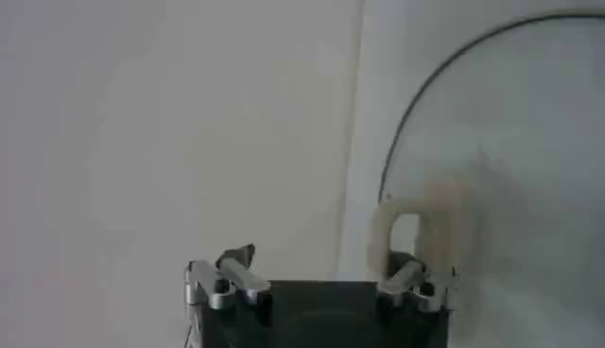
In camera coordinates, point column 271, row 73 has a depth of 426 mm.
Looking through the camera, point column 404, row 94 is about 301 mm away.
Straight-line distance, point column 18, row 66 to point column 423, row 36: 469 mm.
Straight-line distance, point column 404, row 94 to point column 271, row 73: 197 mm.
The distance of point column 149, row 74 from point column 24, row 291 is about 370 mm.
The distance from the camera to point column 24, row 291 is 454 mm.
